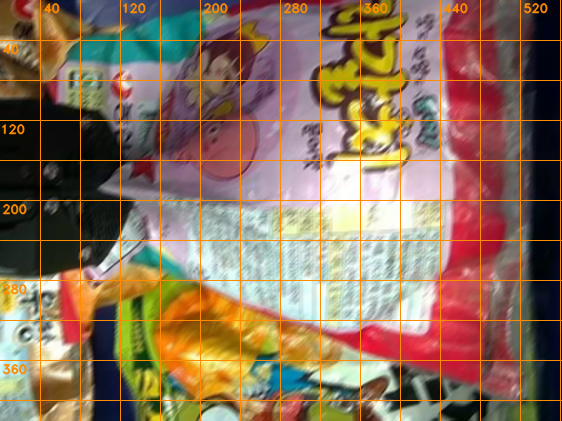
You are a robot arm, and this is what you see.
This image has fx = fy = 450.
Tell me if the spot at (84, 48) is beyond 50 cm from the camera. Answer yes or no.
No.
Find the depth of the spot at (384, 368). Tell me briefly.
I'd say 22.8 cm.
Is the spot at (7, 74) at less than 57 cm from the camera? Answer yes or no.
Yes.
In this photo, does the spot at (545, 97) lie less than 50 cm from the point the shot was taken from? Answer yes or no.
Yes.
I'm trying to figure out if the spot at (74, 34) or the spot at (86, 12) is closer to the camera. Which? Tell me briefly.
The spot at (74, 34) is closer.
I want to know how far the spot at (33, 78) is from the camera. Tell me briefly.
Roughly 25.7 cm from the viewpoint.
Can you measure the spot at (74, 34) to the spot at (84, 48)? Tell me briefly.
~1.3 cm
